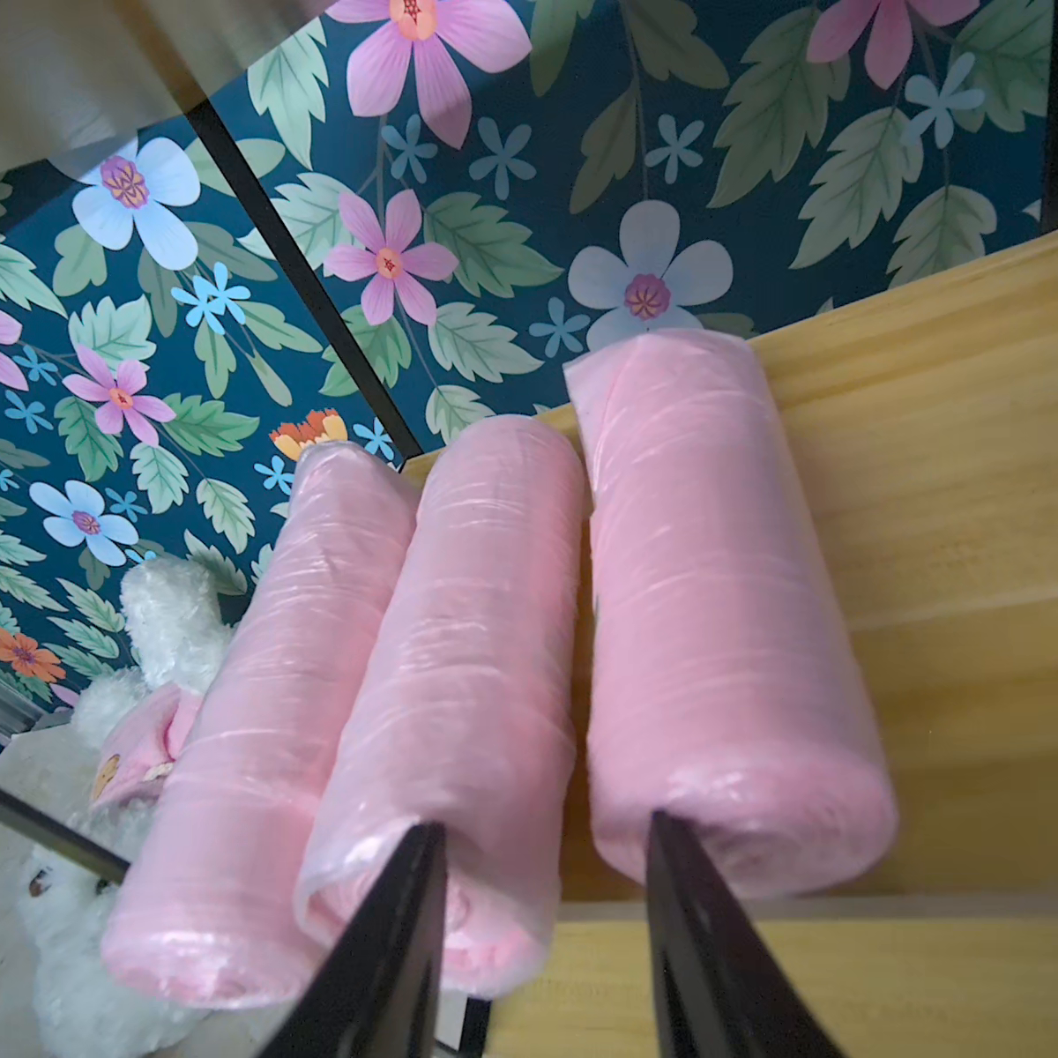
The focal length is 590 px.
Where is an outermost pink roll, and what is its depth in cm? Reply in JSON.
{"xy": [733, 733], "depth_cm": 8.4}
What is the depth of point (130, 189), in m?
0.34
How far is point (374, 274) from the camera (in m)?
0.35
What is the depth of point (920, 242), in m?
0.30
